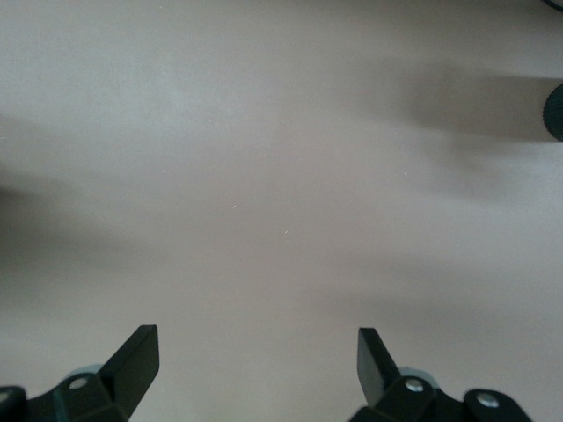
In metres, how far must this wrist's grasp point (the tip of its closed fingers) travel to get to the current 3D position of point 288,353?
0.480

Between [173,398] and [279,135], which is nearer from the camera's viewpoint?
[279,135]

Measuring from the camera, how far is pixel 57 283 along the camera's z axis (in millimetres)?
604

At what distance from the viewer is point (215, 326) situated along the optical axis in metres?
0.602

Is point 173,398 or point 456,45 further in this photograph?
point 173,398

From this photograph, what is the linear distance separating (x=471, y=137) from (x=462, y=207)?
4.40 inches

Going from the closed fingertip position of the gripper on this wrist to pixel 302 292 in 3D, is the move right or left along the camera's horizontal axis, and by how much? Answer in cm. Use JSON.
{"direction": "right", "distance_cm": 4.2}

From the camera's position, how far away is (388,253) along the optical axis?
0.570 meters

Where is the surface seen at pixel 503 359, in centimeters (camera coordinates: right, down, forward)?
(38.3, 25.6, 58.6)

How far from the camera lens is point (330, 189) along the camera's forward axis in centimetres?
55.9

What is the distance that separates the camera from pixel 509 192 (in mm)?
547

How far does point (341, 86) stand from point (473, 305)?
428 millimetres

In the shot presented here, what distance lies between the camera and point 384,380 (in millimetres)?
114

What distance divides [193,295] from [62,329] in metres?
0.255

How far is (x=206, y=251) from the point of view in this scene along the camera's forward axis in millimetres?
583

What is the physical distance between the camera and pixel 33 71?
55.3 cm

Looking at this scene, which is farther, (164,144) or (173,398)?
(173,398)

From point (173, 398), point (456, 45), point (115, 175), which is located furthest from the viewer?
point (173, 398)

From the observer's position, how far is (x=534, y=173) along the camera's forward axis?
54.1 cm

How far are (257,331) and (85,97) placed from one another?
489 millimetres

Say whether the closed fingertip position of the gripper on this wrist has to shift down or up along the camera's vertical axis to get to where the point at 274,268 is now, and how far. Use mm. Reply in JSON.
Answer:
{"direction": "down", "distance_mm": 36}

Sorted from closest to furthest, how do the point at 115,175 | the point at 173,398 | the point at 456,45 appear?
the point at 456,45 → the point at 115,175 → the point at 173,398

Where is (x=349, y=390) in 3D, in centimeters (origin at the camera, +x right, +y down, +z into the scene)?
(11.8, 32.1, 60.8)

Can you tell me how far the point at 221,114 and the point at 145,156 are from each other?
145 mm

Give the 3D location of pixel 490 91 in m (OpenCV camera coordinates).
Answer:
(0.323, -0.188, 0.526)

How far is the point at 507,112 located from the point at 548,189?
0.143m

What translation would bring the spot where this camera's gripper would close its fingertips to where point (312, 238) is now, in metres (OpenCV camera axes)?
(0.059, -0.016, 0.408)
